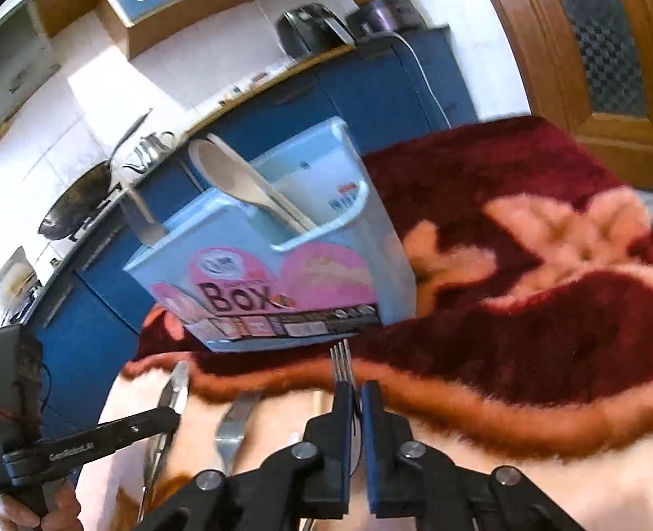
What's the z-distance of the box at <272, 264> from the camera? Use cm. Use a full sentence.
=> In camera coordinates, the box at <272, 264> has a depth of 16.2 cm.
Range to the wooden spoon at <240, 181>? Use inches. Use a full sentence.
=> The z-distance from the camera to the wooden spoon at <240, 181> is 7.2 in.
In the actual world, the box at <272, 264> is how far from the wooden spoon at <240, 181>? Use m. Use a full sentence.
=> The distance from the box at <272, 264> to the wooden spoon at <240, 181> is 0.061 m.
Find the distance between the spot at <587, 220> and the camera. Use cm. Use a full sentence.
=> Along the camera's viewing axis, the spot at <587, 220> is 15.0 cm out.
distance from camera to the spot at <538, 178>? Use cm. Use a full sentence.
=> Measured from the camera, the spot at <538, 178> is 20.4 cm away.
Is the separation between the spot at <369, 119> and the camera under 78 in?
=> Yes.
